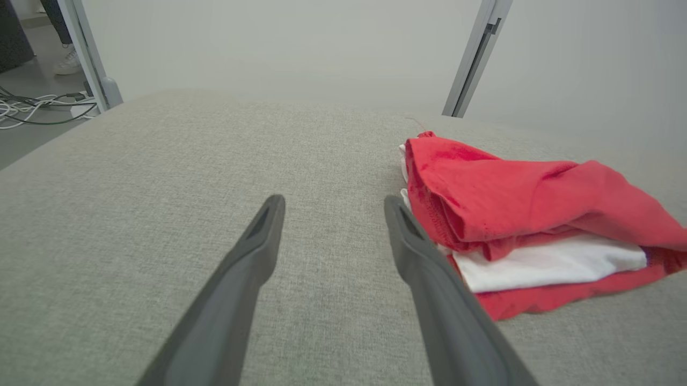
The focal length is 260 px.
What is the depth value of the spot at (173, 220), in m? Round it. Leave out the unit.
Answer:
0.20
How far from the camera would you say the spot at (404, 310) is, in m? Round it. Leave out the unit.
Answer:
0.16
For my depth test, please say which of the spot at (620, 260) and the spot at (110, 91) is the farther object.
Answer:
spot at (110, 91)
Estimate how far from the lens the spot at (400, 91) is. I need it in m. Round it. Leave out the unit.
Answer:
0.71
